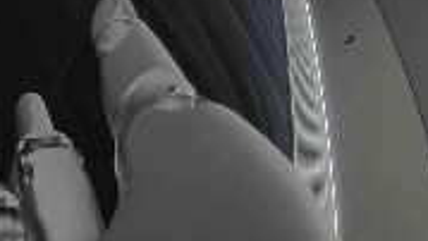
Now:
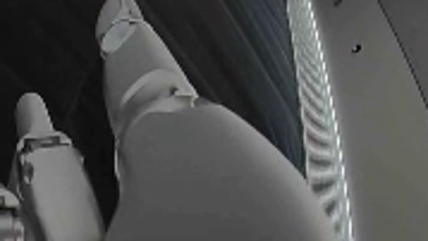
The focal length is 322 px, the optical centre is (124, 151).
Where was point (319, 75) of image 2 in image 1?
[310, 63]
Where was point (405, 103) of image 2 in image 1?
[395, 97]
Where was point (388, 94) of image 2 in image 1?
[379, 86]
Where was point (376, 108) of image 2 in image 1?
[366, 100]
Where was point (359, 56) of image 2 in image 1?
[352, 46]
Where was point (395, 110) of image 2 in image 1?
[385, 103]
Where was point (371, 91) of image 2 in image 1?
[362, 83]
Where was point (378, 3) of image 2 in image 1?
out of view
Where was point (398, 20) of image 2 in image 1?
[392, 14]
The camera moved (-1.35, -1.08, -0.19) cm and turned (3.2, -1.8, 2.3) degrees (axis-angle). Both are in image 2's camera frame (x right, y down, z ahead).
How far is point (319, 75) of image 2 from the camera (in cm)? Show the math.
In image 1: (310, 63)
Lens distortion: too large to triangulate
Depth ~ 199.0 cm
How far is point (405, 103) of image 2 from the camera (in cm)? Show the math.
In image 1: (395, 97)
Lens distortion: too large to triangulate
Depth ~ 135.3 cm
